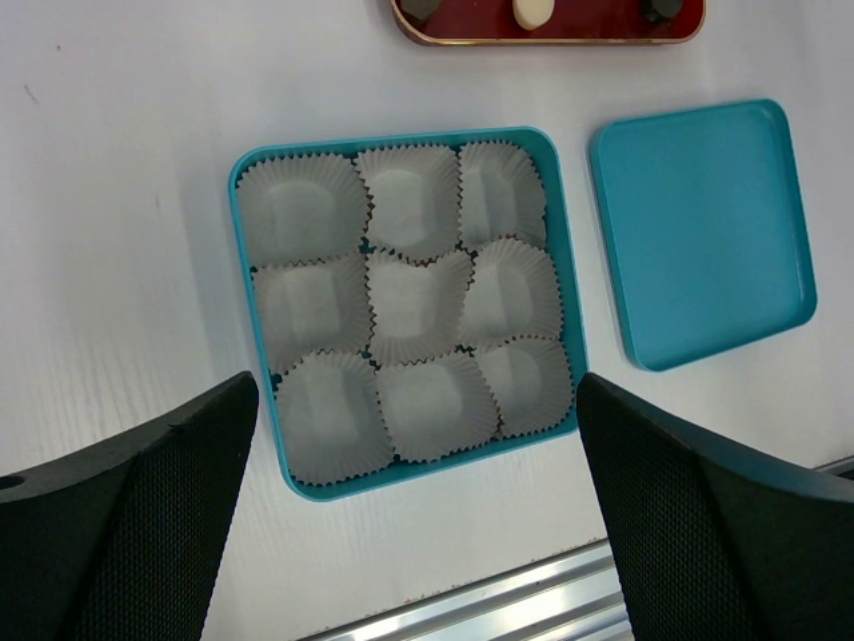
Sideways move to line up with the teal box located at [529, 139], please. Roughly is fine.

65 millimetres right or so.

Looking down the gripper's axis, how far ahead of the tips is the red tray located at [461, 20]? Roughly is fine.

Approximately 285 millimetres.

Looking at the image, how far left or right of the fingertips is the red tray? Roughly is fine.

It comes to 27 millimetres right.

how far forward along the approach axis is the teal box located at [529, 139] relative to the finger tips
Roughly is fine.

About 199 millimetres along the axis.

